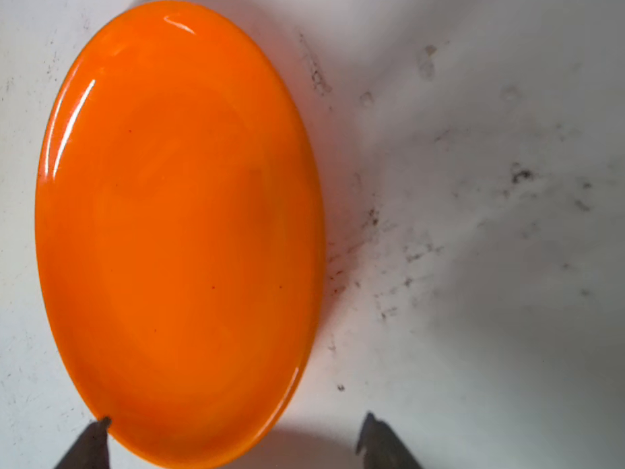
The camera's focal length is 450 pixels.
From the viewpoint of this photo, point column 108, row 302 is 184 mm away.
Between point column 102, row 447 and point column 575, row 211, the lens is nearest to point column 102, row 447.
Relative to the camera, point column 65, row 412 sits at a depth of 222 mm.
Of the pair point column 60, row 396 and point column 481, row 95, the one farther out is point column 60, row 396.
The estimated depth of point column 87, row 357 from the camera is 183 mm.
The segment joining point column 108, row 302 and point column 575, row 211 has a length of 164 mm.
